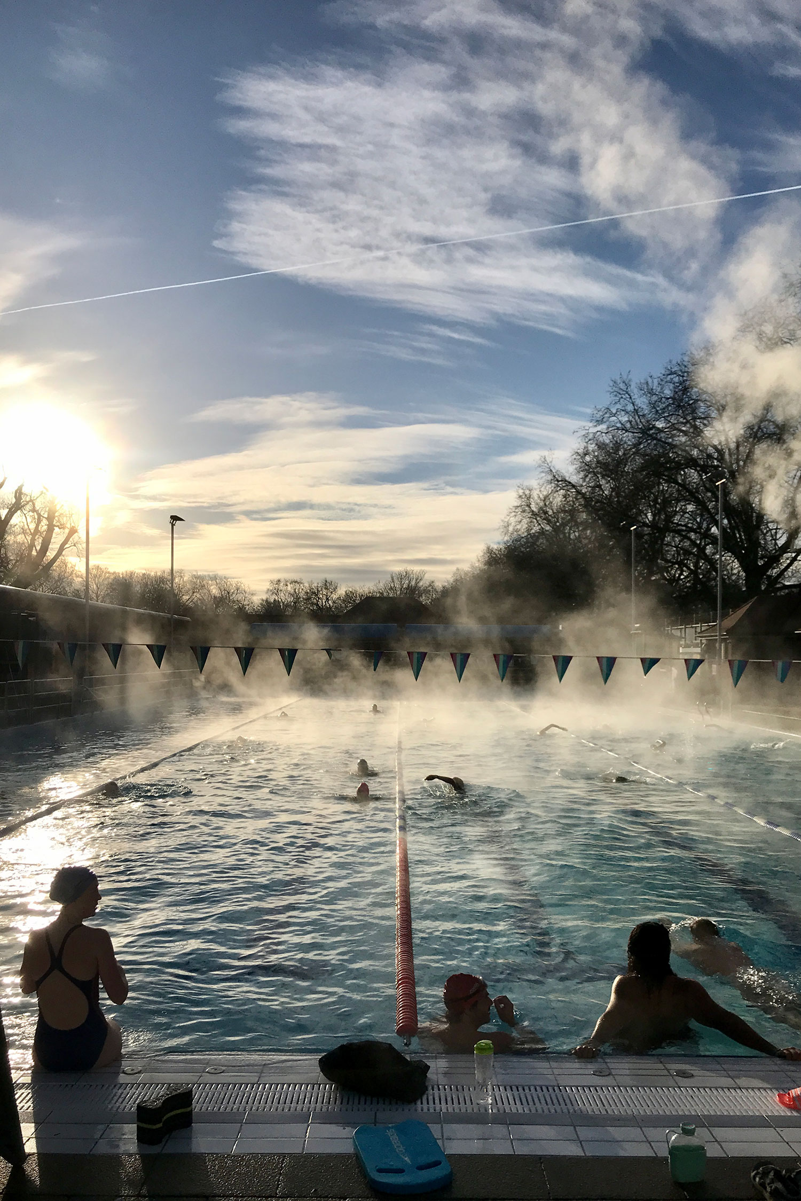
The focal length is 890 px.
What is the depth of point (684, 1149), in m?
2.873
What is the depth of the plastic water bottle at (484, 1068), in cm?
370.9
